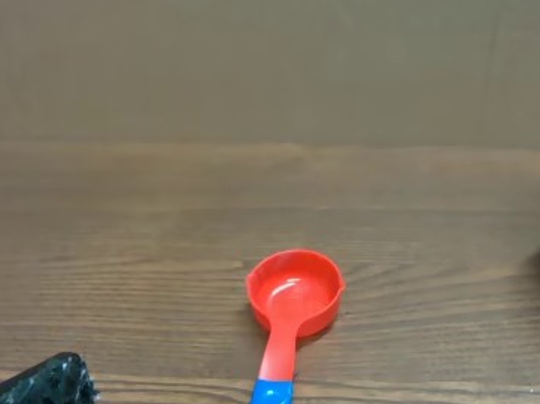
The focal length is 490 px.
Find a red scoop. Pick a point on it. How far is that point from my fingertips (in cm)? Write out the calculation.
Where the fingertips would meet: pixel (324, 381), depth ~ 9.5 cm
Red scoop: pixel (294, 282), depth ~ 35.3 cm
Forward = object depth - fingertip depth = 35.3 - 9.5 = 25.8 cm
Right of the fingertips ~ -2.4 cm
Down from the fingertips ~ 1.9 cm
Straight-line distance = sqrt(forward**2 + right**2 + down**2) = sqrt(25.8**2 + (-2.4)**2 + 1.9**2) = 26.0 cm
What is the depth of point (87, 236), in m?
0.430
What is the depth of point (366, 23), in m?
0.540
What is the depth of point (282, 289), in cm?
34.8
